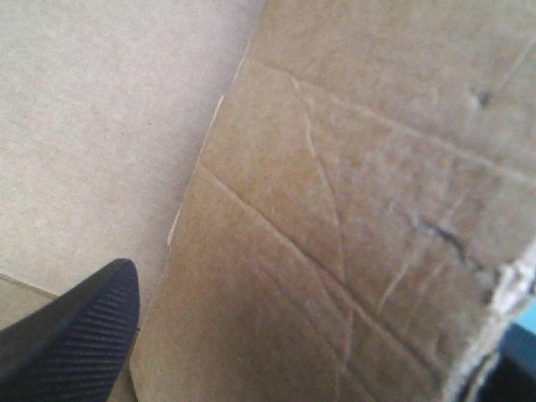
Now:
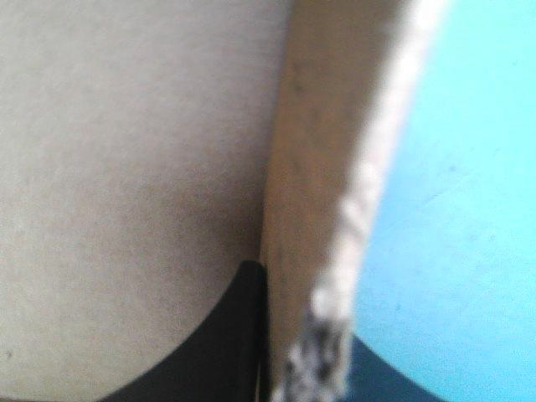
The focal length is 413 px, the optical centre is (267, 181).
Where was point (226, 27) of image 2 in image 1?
out of view
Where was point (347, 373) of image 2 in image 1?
on the gripper
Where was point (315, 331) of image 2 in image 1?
on the gripper
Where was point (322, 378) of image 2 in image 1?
on the gripper
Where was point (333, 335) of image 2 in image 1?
on the gripper
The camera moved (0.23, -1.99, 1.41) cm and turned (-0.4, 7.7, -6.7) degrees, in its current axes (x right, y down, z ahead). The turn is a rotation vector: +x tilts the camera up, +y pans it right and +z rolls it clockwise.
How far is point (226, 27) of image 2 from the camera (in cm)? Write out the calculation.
In image 1: out of view, so can't triangulate
Depth ≈ 14.3 cm
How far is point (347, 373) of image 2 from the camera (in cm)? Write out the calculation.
In image 1: it moves with the camera, so can't triangulate
Depth ≈ 6.8 cm
